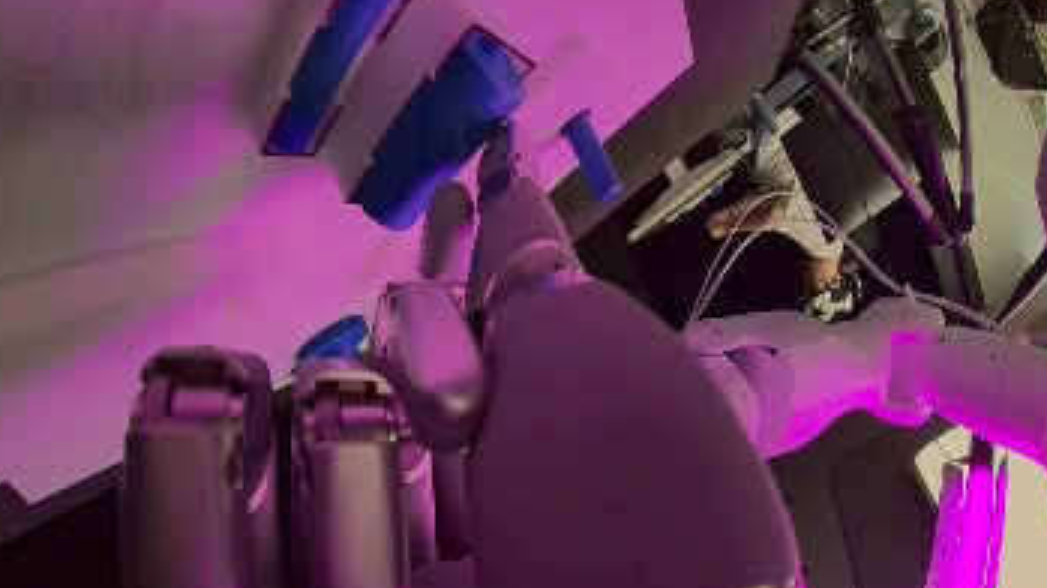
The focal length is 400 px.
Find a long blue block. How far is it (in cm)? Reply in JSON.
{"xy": [433, 133], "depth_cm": 11.3}
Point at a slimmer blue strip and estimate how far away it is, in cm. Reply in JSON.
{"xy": [337, 43], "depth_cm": 8.2}
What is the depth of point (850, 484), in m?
1.764
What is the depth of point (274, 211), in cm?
13.7
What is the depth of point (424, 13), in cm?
8.8
